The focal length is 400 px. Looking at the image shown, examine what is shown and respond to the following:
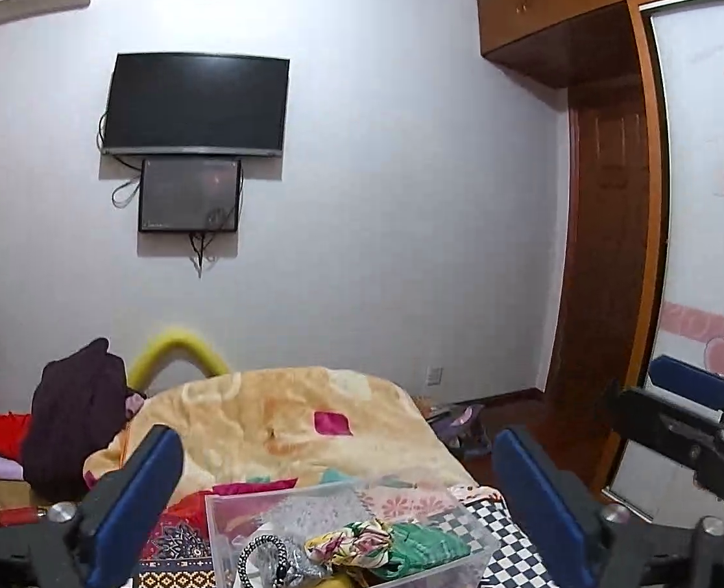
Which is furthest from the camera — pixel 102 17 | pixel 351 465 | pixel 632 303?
pixel 632 303

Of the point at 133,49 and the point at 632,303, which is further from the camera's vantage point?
the point at 632,303

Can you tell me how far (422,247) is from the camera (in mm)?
1918

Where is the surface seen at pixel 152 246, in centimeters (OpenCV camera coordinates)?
(-82.7, -20.1, 142.6)

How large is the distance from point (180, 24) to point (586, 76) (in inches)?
85.08

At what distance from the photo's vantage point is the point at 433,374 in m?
2.077

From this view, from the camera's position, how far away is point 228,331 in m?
1.605

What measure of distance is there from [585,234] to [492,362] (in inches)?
37.70

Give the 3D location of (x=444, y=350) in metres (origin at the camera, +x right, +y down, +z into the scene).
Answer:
(0.438, 0.296, 2.078)

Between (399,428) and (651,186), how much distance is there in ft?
3.919

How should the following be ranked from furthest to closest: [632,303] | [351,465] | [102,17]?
[632,303]
[102,17]
[351,465]

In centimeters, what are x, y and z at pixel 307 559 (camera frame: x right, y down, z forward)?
(-4.4, 22.5, 28.3)

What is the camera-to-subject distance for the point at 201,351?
154.5 centimetres

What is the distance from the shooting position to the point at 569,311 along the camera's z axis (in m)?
2.224

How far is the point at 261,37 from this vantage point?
1.444 metres

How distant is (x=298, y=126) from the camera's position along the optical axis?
5.200 feet

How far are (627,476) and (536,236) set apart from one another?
4.863ft

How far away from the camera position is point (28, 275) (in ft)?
3.955

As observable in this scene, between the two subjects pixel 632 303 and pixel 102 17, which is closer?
pixel 102 17

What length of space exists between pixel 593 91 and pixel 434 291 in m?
1.622

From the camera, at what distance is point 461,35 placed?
71.97 inches

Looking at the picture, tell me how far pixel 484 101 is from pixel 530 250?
0.904 m
